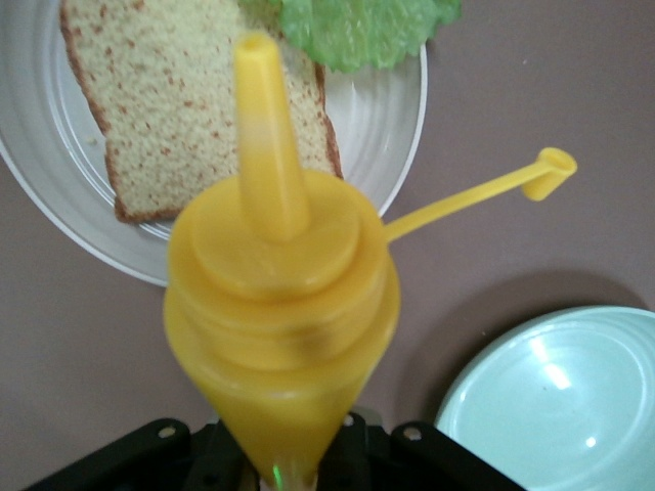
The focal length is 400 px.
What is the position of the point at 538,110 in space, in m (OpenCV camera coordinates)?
(0.117, -0.076, 0.220)

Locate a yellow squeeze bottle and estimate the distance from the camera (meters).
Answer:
(281,308), 0.067 meters

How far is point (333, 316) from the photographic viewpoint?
0.068 metres

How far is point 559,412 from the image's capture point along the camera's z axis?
28.2cm

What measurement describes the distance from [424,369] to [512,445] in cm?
9.7

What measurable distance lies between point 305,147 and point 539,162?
10.5 cm

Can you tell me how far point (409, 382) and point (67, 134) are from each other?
0.244 m

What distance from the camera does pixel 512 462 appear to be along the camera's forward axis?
0.292m

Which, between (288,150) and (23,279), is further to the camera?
(23,279)

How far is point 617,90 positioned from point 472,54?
8.8cm

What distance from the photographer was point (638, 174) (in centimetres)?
23.7

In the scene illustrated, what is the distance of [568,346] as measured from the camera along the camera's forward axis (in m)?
0.262

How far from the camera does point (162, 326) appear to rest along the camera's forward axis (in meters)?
0.241

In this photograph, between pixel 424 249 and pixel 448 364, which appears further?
pixel 448 364

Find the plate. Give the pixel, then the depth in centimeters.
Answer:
[394,102], 19.7 centimeters

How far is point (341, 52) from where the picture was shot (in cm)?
16.5

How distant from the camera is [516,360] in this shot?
26.0 centimetres

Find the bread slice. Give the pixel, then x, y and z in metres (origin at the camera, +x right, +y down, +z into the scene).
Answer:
(195,102), at (-0.062, -0.066, 0.181)

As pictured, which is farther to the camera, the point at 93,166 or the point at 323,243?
the point at 93,166

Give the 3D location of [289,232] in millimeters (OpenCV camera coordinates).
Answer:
(-7, -3, 71)
